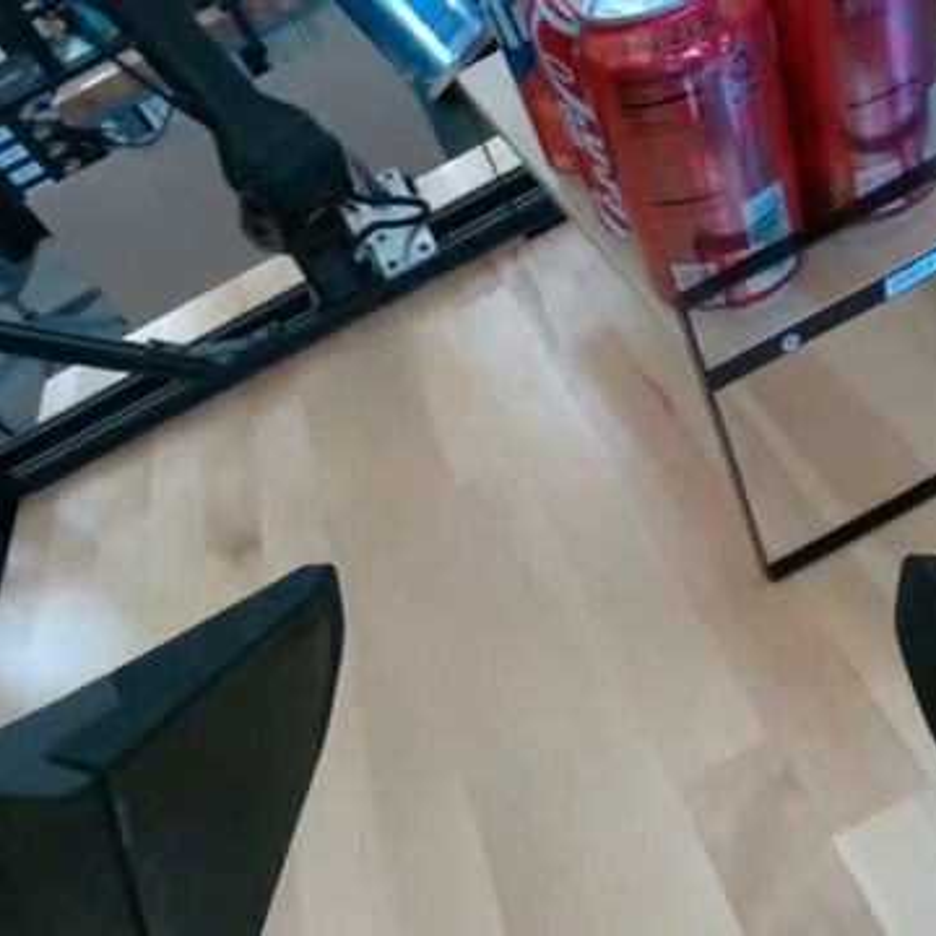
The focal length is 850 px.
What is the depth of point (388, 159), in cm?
201.8
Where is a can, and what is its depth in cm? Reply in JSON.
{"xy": [674, 53], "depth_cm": 26.1}
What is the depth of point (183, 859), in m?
0.068
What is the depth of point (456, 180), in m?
0.827
